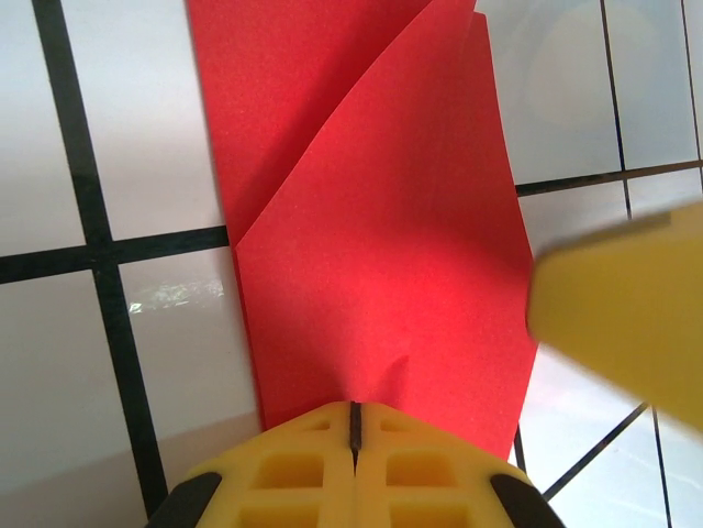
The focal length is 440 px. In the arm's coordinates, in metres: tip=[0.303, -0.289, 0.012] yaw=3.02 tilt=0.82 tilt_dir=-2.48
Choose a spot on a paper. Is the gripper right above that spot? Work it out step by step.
Paper: pixel (374, 220)
Spot straight below the gripper: (344, 420)
Gap right in the image ≈ 0.008 m
Gap up in the image ≈ 0.045 m
Image right, in the arm's axes = (cos(yaw), sin(yaw)) = (cos(3.02), sin(3.02)) = (-0.993, 0.121)
Image up, in the arm's axes = (-sin(yaw), cos(yaw)) = (-0.121, -0.993)
Move = gap right × image right + gap up × image up = 0.008 × (-0.993, 0.121) + 0.045 × (-0.121, -0.993) = (-0.013, -0.044) m
Goal = tip + move = (0.303, -0.289) + (-0.013, -0.044) = (0.290, -0.333) m
Distance to move = √((-0.013)² + (-0.044)²) = 0.046 m
Lined up (within 0.02 m)? 0.046 ≥ 0.02, so no
